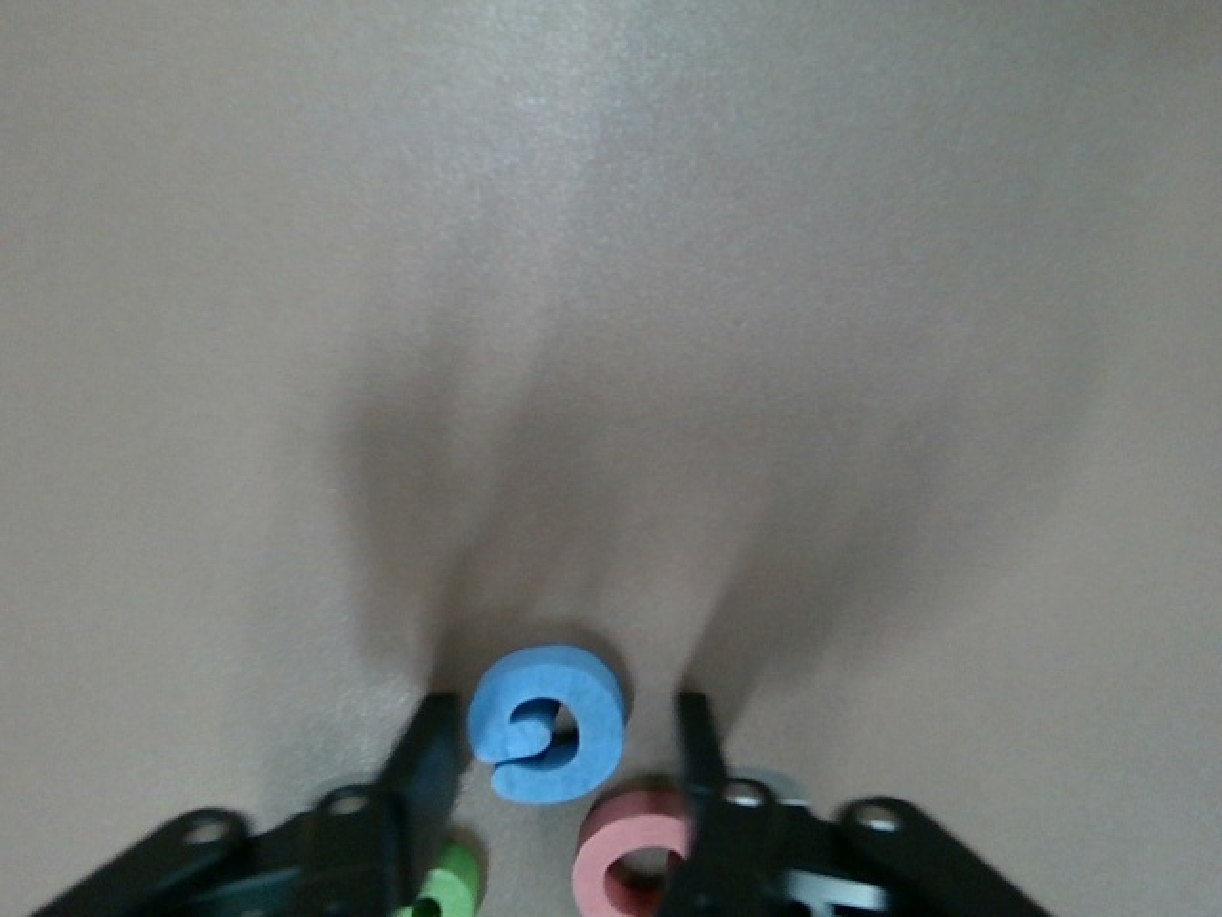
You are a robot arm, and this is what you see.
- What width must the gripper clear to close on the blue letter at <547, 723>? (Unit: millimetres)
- approximately 32 millimetres
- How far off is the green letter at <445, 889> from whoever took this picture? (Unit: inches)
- approximately 6.1 inches
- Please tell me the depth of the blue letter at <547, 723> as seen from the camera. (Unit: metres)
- approximately 0.147 metres
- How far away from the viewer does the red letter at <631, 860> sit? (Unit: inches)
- approximately 6.3 inches
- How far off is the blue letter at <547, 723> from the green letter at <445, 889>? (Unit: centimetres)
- approximately 4.5 centimetres
